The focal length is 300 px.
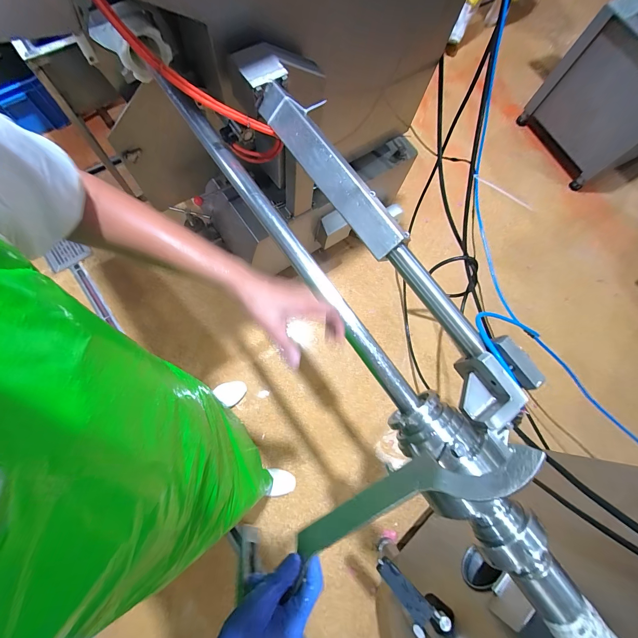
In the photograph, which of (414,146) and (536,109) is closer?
(414,146)

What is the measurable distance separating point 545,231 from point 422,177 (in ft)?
2.533

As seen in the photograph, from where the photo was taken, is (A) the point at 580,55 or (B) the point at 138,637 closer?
(B) the point at 138,637

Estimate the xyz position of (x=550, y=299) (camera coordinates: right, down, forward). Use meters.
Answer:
(1.251, -0.105, 1.598)

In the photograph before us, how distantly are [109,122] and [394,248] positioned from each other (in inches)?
79.99

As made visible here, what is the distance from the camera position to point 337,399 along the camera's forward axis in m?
1.409

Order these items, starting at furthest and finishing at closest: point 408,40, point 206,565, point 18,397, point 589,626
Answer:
point 206,565 → point 408,40 → point 589,626 → point 18,397

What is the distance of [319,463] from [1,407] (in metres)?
1.337

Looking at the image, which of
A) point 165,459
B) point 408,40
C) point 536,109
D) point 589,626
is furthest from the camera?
point 536,109

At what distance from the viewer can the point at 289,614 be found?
0.982 feet

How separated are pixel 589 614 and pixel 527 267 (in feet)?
5.246

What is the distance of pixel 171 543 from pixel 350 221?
21.02 inches

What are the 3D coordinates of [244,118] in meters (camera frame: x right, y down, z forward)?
(-0.128, -0.348, 0.513)

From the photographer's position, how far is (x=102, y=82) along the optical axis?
0.974 meters

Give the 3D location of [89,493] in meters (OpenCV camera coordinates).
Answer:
(-0.148, 0.113, 0.191)

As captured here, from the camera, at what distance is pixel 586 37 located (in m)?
1.425

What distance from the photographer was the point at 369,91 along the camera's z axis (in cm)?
108.4

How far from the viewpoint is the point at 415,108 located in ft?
3.691

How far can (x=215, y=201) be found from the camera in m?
1.100

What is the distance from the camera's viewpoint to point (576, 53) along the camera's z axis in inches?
58.67

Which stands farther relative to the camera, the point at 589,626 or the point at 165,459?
the point at 589,626

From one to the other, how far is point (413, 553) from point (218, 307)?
1308mm

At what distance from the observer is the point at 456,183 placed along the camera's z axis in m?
1.645
